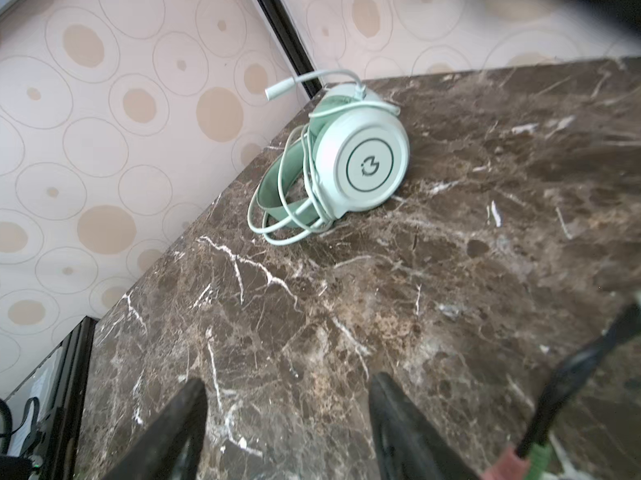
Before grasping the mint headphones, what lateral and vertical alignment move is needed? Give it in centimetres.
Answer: Just 6.1 centimeters right and 3.0 centimeters up.
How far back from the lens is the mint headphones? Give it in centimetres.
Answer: 26.9 centimeters from the camera.
